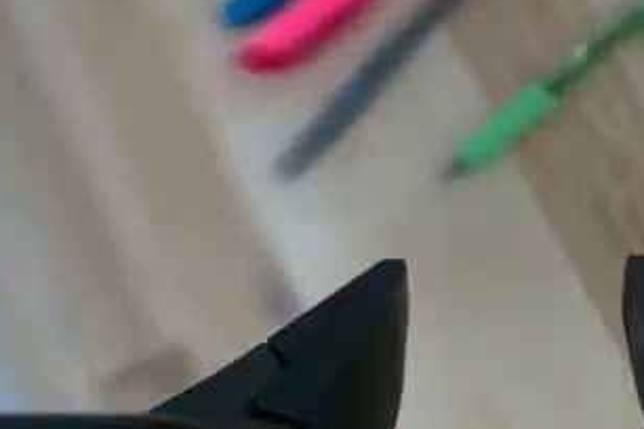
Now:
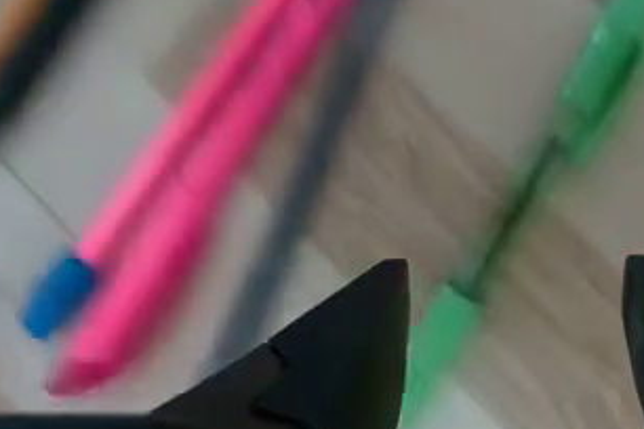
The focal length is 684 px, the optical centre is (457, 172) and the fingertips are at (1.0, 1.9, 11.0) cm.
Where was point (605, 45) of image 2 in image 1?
out of view
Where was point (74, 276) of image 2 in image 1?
out of view
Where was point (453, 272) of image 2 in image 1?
[540, 75]
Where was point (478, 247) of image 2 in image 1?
[561, 69]
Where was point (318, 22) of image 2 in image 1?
out of view
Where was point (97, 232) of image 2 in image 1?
out of view
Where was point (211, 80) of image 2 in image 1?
out of view
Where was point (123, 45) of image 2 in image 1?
out of view
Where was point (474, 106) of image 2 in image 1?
out of view
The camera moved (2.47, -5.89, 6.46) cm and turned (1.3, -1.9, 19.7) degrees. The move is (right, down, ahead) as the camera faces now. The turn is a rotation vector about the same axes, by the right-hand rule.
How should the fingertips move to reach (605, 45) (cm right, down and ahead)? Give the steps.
Same point in image 1: out of view, so can't triangulate
Depth ~ 16.1 cm
Right of the camera = (x - centre x) * depth / focal length = (605 - 457) * 16.1 / 684 = 3.5 cm
Down from the camera = (y - centre y) * depth / focal length = (45 - 172) * 16.1 / 684 = -3.0 cm
Offset = (right, down, depth) - fingertips = (3.5, -3.0, 16.1) - (1.0, 1.9, 11.0) = (2.5, -4.9, 5.1) cm
Between the fingers? no
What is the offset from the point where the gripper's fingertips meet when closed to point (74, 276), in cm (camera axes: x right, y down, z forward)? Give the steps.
Same point in image 1: out of view, so can't triangulate
Depth ~ 16.9 cm
Right of the camera = (x - centre x) * depth / focal length = (74 - 457) * 16.9 / 684 = -9.5 cm
Down from the camera = (y - centre y) * depth / focal length = (276 - 172) * 16.9 / 684 = 2.6 cm
Offset = (right, down, depth) - fingertips = (-9.5, 2.6, 16.9) - (1.0, 1.9, 11.0) = (-10.5, 0.7, 5.9) cm
Between the fingers? no
